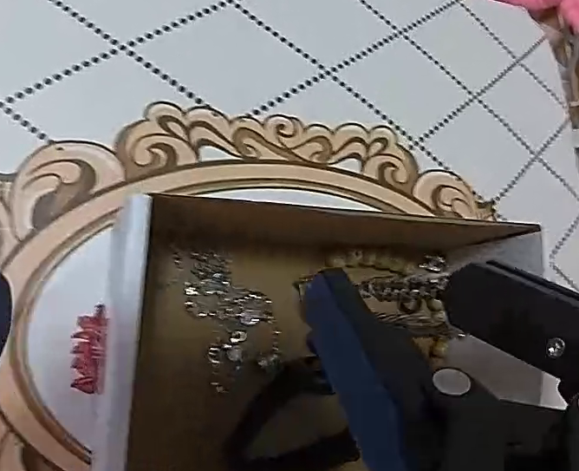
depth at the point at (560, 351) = 119 mm
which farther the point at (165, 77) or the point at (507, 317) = the point at (165, 77)
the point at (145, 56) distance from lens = 231 mm
